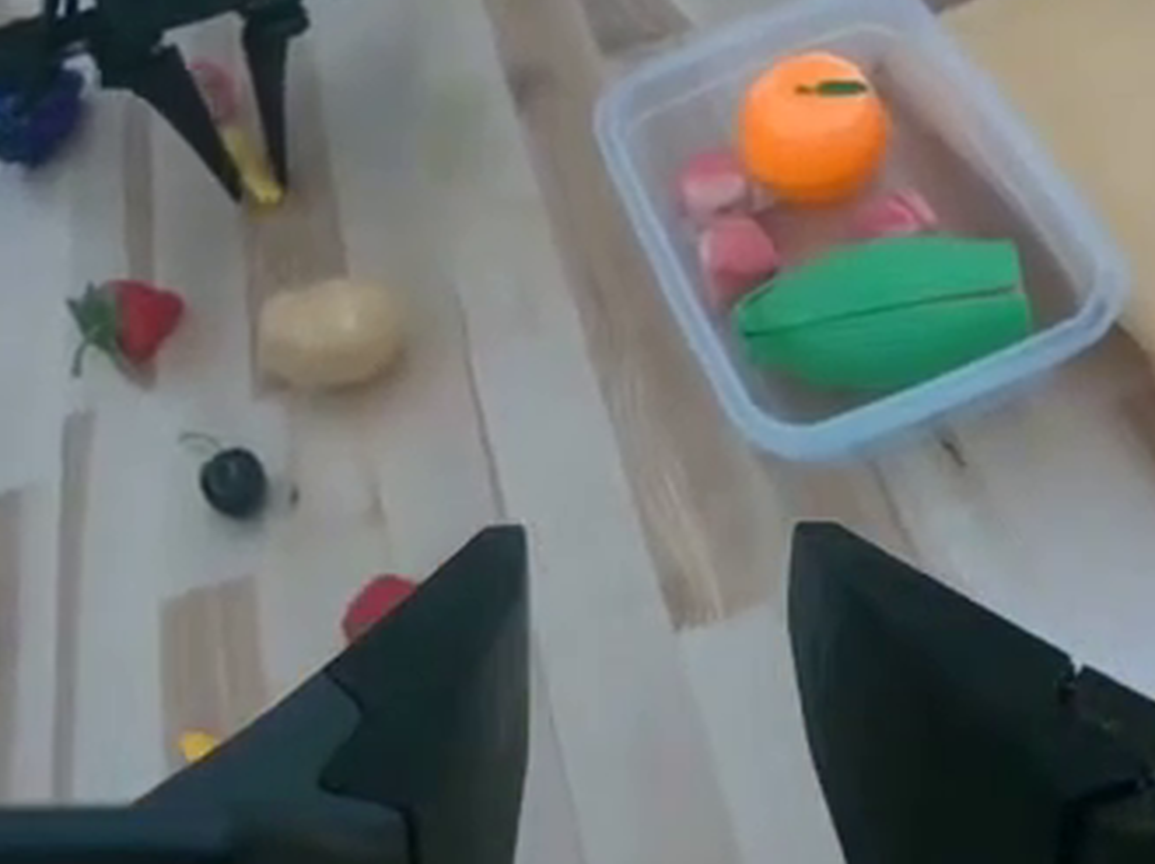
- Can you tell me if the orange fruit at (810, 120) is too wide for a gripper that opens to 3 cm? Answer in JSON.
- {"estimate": true}
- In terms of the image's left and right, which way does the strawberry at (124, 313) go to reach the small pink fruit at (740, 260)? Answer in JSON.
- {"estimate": "right"}
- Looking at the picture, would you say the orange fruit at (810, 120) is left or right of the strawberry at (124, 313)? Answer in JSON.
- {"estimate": "right"}
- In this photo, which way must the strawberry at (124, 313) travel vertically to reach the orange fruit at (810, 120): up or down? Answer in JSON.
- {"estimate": "up"}
